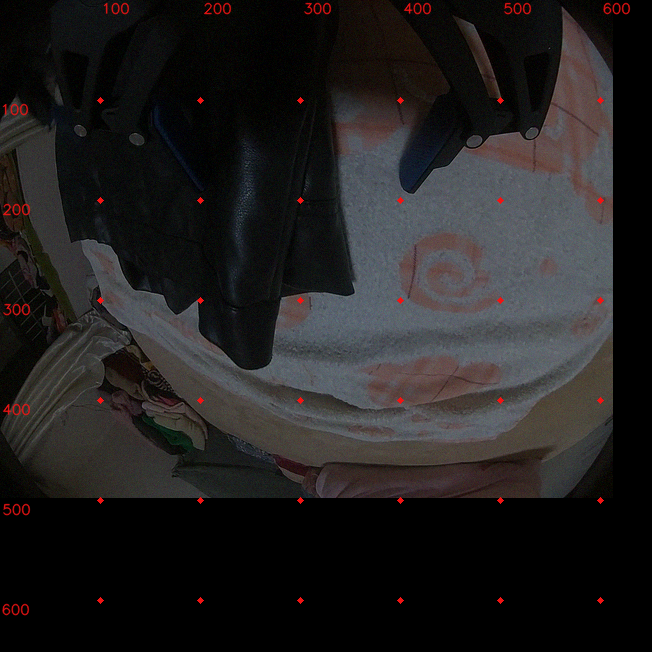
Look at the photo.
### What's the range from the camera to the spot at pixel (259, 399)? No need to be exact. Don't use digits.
fifteen inches

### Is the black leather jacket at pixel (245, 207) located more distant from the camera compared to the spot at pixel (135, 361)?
no

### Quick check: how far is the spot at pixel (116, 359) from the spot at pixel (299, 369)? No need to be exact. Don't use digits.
seventy-five inches

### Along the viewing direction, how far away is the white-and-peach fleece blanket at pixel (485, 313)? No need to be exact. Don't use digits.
five inches

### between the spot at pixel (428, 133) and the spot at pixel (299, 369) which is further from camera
the spot at pixel (299, 369)

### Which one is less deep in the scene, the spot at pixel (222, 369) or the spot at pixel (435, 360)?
the spot at pixel (435, 360)

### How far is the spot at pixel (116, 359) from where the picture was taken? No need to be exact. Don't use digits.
forty-nine inches

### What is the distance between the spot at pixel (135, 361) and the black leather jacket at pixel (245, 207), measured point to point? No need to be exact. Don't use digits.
seventy-four inches

